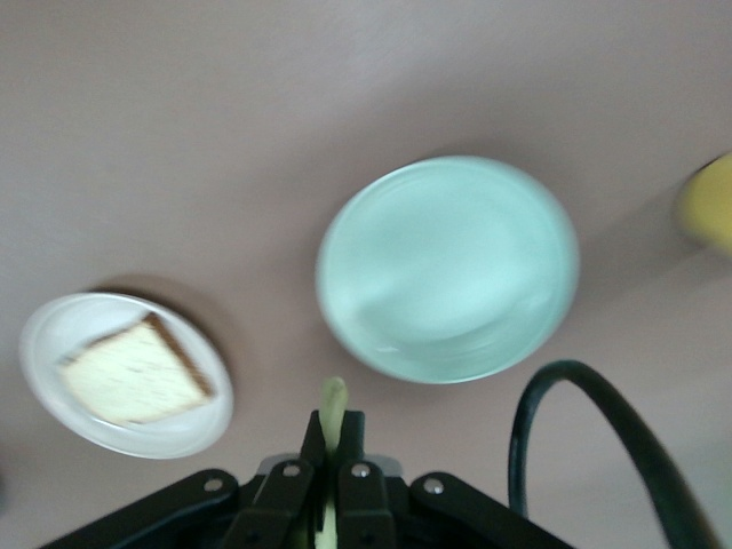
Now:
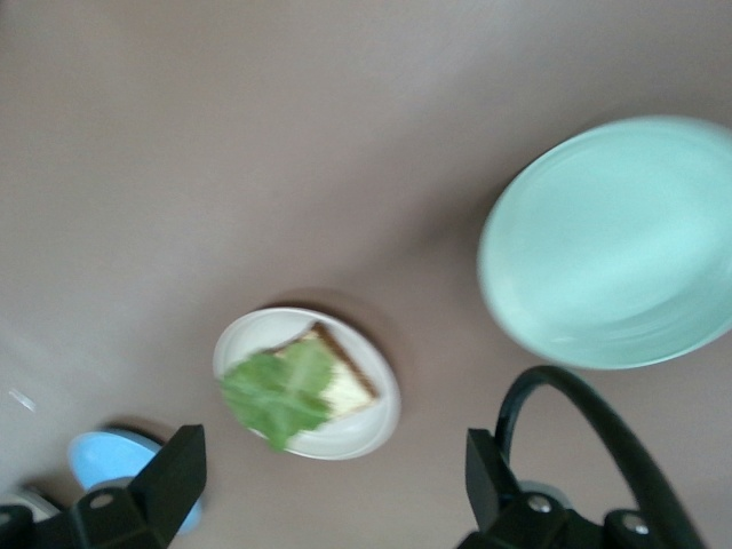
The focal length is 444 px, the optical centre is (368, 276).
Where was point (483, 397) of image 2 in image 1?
[316, 401]
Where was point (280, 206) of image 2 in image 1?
[118, 184]
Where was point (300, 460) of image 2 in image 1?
[123, 459]
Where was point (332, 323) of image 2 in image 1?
[165, 315]
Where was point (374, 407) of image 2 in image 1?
[206, 406]
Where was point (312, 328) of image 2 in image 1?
[144, 319]
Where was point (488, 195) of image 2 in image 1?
[334, 205]
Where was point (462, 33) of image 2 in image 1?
[320, 43]
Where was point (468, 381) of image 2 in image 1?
[303, 385]
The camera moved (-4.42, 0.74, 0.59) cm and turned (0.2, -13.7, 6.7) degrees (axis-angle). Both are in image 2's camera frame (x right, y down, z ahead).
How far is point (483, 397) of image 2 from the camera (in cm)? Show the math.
In image 1: (316, 401)
Lens distortion: small
With the camera's turn undone = (316, 401) rotated by (-0.2, 13.7, -6.7) degrees = (438, 402)
Parallax in x = 438 − 483 = -45 px
Pixels from centre = 438 − 368 = 70 px
Depth = (focal length × move right − pixels from centre × move ahead) / parallax = (444 × (-4.42) − 70 × 0.59) / (-45) = (-1962.48 − 41.3) / (-45) = -2003.78 / (-45) = 44.5 cm
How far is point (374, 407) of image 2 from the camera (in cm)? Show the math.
In image 1: (206, 406)
Lens distortion: small
With the camera's turn undone = (206, 406) rotated by (-0.2, 13.7, -6.7) degrees = (333, 412)
Parallax in x = 333 − 374 = -41 px
Pixels from centre = 333 − 368 = -35 px
Depth = (focal length × move right − pixels from centre × move ahead) / parallax = (444 × (-4.42) − (-35) × 0.59) / (-41) = (-1962.48 − (-20.65)) / (-41) = -1941.83 / (-41) = 47.4 cm
